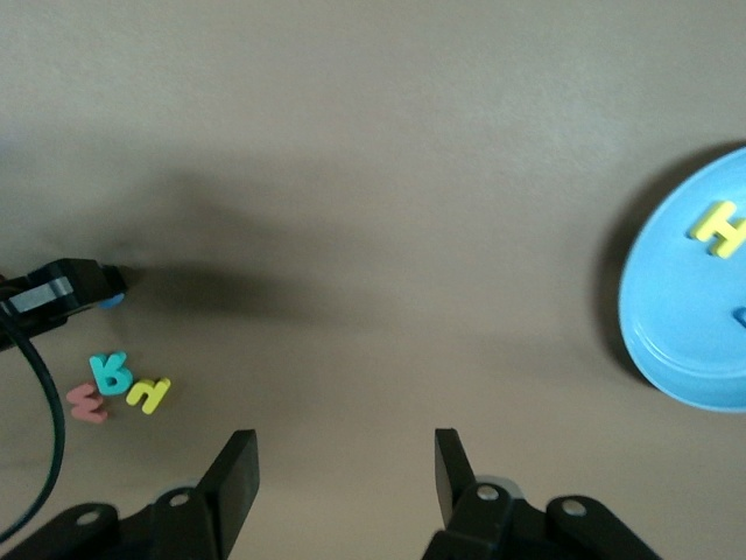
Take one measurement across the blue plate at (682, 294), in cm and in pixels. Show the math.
Physical span: about 16.0 cm
Opposite edges: (682, 184), (682, 400)
Span in the image = 400 - 184 = 216 px
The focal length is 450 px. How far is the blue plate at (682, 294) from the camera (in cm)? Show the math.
Distance from the camera = focal length * physical span / span in the image = 450 * 16.0 / 216 = 33.3 cm
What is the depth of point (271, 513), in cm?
39.9
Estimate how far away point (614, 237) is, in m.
0.323
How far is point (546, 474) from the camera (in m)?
0.383
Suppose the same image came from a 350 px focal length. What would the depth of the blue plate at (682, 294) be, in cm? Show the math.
Distance from the camera = focal length * physical span / span in the image = 350 * 16.0 / 216 = 25.9 cm
